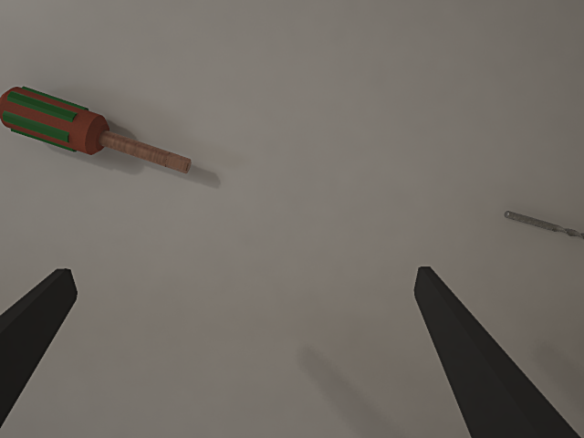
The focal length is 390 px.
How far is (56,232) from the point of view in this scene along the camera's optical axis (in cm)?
19.6

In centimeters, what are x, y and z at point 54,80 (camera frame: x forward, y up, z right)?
(18.0, 6.4, -11.0)

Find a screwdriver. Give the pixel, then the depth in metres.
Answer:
[74,128], 0.166 metres

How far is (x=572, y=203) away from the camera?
19.9cm

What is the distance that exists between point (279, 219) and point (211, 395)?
11.0cm

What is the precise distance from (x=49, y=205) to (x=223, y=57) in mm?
113

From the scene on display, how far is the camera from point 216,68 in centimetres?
18.0

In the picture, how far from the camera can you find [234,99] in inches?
7.22

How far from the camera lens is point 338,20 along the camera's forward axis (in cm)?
17.6

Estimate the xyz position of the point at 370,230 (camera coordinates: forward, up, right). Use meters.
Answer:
(0.200, -0.006, 0.040)

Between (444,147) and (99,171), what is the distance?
0.169 m

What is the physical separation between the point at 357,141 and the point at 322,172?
0.074ft

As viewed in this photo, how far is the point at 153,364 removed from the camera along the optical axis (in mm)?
215

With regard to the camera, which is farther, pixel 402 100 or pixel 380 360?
pixel 380 360

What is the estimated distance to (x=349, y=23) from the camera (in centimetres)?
17.7

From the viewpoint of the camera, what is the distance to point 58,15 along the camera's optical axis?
0.569 ft

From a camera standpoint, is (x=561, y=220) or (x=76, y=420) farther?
(x=76, y=420)
